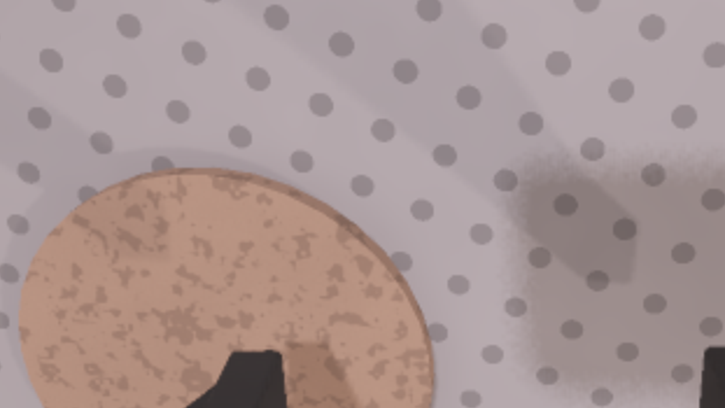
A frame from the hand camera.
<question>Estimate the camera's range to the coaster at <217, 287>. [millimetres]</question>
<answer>Approximately 185 millimetres.</answer>
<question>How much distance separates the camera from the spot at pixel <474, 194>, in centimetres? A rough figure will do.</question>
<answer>Approximately 17 centimetres.</answer>
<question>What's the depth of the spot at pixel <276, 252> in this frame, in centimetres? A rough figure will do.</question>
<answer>Approximately 18 centimetres.</answer>
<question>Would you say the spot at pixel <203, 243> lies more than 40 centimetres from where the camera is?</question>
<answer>No.</answer>
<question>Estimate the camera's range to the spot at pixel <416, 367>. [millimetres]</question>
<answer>Approximately 183 millimetres.</answer>
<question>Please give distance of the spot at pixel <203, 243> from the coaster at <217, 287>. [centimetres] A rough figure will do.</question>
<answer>Approximately 1 centimetre.</answer>
